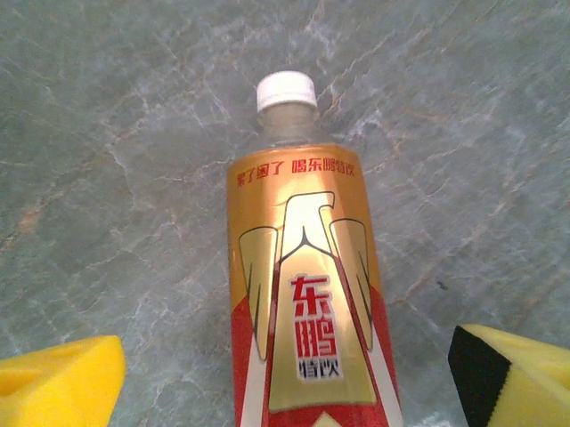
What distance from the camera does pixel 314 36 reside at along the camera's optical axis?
0.223 metres

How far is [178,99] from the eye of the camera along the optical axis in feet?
0.709

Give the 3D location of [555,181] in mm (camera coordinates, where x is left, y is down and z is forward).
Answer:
(-162, -19, 204)

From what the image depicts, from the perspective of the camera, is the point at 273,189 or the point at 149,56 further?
the point at 149,56

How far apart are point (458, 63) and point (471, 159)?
64 mm

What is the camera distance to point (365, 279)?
5.45 inches

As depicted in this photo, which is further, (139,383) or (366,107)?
(366,107)

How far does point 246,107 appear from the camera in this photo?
21.5cm

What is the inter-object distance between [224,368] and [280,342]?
7.5 cm

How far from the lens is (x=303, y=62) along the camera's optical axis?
0.722ft

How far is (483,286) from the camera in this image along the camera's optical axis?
19.4 centimetres

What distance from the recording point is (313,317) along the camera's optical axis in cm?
12.9

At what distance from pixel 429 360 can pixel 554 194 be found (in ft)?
0.400

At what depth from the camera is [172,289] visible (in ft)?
0.639

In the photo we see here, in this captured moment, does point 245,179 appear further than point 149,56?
No

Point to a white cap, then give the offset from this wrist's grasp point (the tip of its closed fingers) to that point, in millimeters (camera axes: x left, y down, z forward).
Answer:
[287, 91], offset (-2, -93, 72)

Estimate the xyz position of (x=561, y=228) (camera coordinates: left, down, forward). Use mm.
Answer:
(-161, 8, 199)

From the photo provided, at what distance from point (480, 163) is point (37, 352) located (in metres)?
0.225
